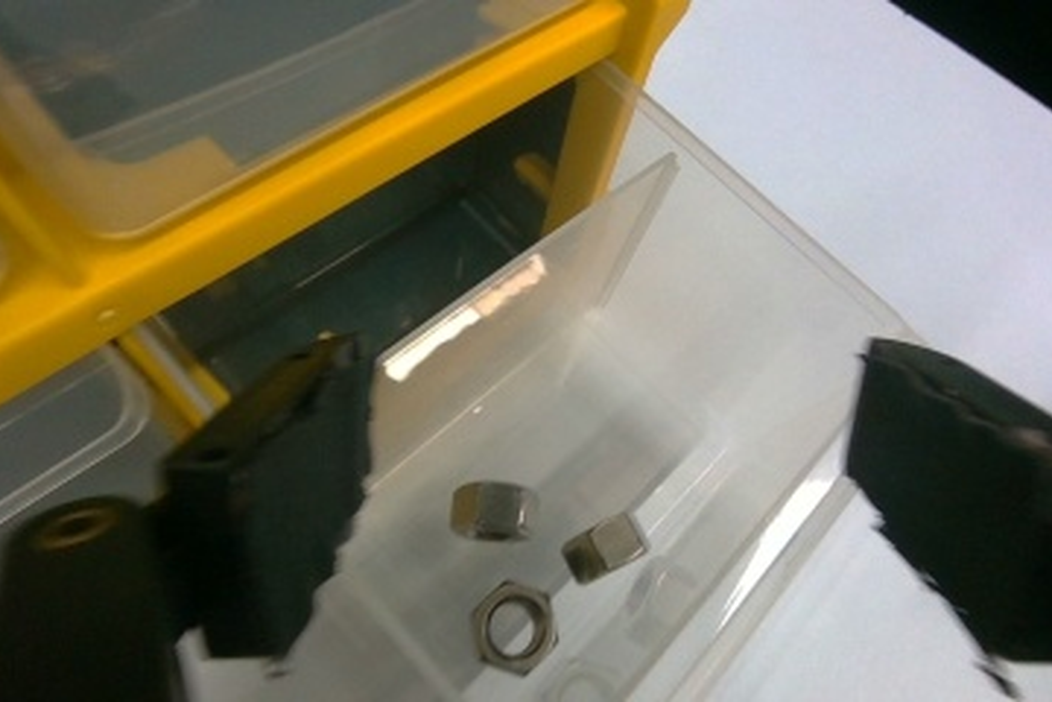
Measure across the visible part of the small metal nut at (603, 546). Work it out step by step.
Real size ≈ 1.2 cm
Endpoints: (592, 526), (616, 570)
Apparent size = √((616 − 592)² + (570 − 526)²) = 50 px
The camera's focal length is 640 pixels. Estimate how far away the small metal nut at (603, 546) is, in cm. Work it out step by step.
Distance = focal length × real size ÷ apparent size = 640 × 1.2 ÷ 50 = 15.4 cm
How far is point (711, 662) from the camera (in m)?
0.101
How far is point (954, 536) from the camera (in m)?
0.076
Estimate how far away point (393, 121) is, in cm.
11.7
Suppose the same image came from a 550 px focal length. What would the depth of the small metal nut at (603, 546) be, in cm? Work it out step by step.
Distance = focal length × real size ÷ apparent size = 550 × 1.2 ÷ 50 = 13.2 cm
